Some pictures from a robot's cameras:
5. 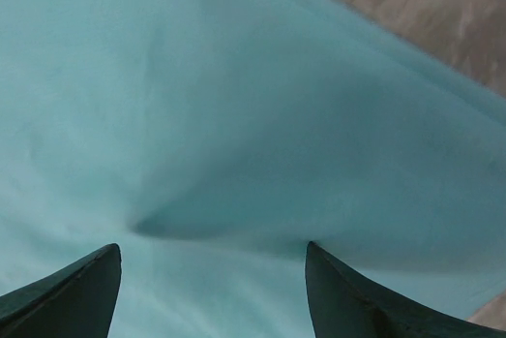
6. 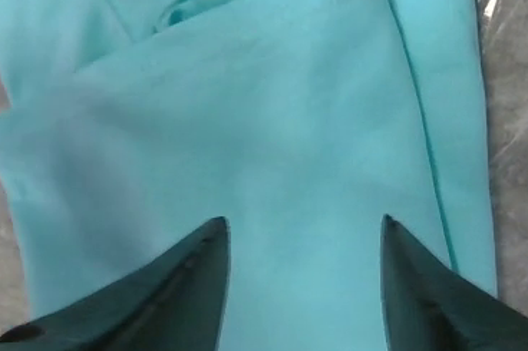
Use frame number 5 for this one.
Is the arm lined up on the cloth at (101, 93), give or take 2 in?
no
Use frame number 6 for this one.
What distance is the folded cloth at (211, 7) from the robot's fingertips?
It's 4.2 in.
